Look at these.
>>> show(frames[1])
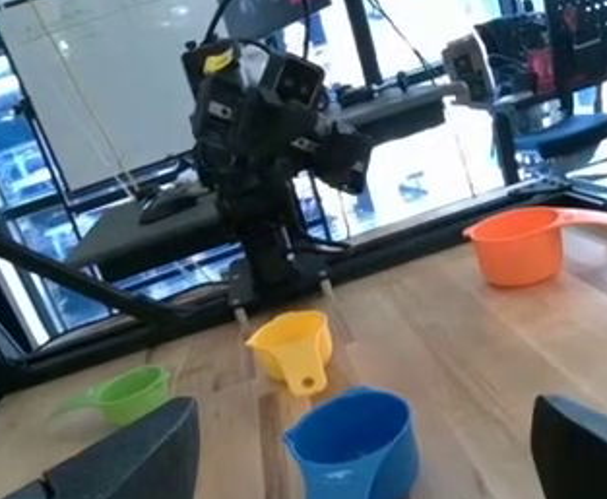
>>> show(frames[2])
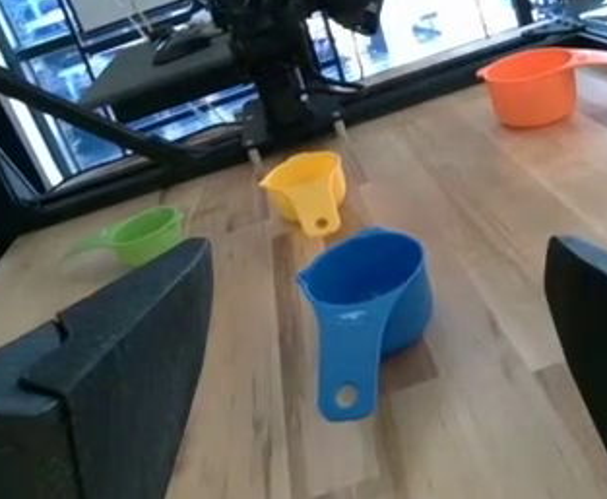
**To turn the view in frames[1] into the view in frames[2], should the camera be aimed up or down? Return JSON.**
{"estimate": "down"}

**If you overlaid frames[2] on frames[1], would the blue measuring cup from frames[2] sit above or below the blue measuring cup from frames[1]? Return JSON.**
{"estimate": "above"}

